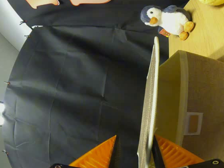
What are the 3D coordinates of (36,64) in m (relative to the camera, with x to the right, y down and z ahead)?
(-0.702, -0.196, 1.042)

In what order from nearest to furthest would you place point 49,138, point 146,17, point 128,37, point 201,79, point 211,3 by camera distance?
point 201,79, point 211,3, point 146,17, point 49,138, point 128,37

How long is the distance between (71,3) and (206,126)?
3.494ft

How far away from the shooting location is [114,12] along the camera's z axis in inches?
32.10

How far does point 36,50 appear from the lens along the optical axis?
1098 millimetres

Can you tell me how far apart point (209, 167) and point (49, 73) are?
1.12 meters

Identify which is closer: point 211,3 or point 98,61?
point 211,3

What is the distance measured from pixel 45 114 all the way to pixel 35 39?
889 millimetres

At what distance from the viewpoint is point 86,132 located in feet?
2.70

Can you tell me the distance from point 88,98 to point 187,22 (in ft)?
2.58

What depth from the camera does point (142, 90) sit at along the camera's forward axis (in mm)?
887

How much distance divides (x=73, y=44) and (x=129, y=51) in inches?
19.47

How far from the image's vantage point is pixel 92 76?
95.0 cm

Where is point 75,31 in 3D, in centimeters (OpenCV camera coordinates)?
(-34.6, -53.6, 106.2)

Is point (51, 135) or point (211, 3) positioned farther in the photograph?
point (51, 135)

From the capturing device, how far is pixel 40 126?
858 millimetres

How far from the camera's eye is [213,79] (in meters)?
0.17

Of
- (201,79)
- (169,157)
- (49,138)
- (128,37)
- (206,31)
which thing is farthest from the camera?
(128,37)

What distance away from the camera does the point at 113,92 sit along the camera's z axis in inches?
35.36

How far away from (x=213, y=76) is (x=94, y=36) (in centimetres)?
101.8

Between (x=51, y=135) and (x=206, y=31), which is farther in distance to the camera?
(x=51, y=135)

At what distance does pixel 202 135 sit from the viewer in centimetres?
14.8

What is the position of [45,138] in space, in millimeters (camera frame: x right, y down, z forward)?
(-535, 467, 828)
